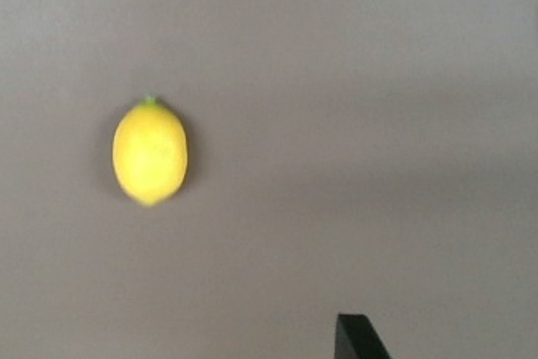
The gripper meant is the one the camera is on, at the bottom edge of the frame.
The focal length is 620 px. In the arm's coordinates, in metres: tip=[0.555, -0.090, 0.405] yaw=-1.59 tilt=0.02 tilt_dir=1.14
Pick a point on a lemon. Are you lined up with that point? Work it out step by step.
Lemon: at (148, 148)
Spot straight below the gripper: (190, 142)
Offset right in the image ~ -0.033 m
Offset up in the image ~ 0.002 m
Image right, in the arm's axes = (cos(yaw), sin(yaw)) = (cos(-1.59), sin(-1.59)) = (-0.019, -1.000)
Image up, in the arm's axes = (-sin(yaw), cos(yaw)) = (1.000, -0.019)
Move = offset right * image right + offset up * image up = -0.033 * (-0.019, -1.000) + 0.002 * (1.000, -0.019) = (0.003, 0.033) m
Goal = tip + move = (0.555, -0.090) + (0.003, 0.033) = (0.558, -0.057) m
Length of the move = sqrt(0.003**2 + 0.033**2) = 0.033 m
Lined up (within 0.02 m)? 0.033 >= 0.02, so no
